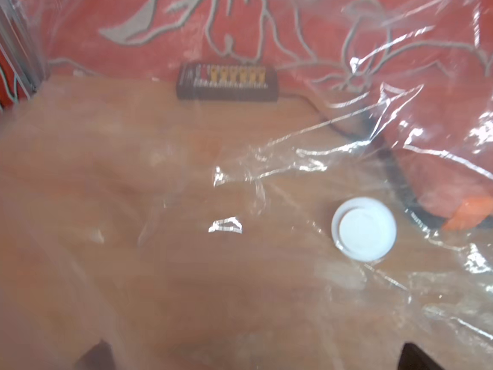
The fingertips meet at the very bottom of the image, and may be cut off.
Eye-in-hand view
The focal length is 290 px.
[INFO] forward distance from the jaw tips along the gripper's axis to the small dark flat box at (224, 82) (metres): 0.366
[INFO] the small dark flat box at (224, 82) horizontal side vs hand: left
